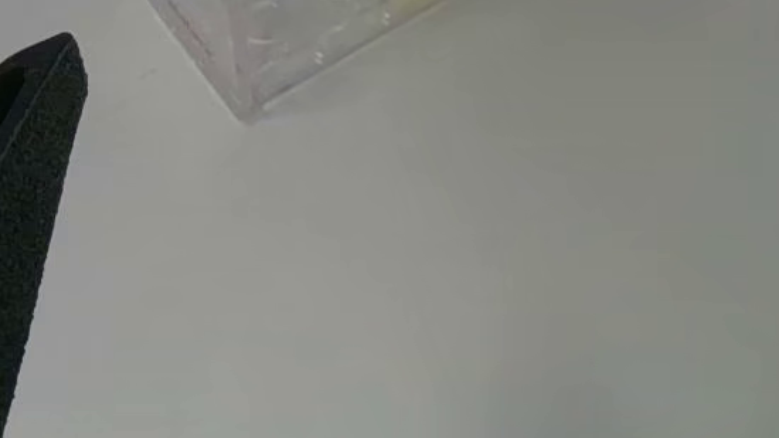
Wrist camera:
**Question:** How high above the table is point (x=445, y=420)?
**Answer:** 0.0cm

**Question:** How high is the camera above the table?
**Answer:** 32.6cm

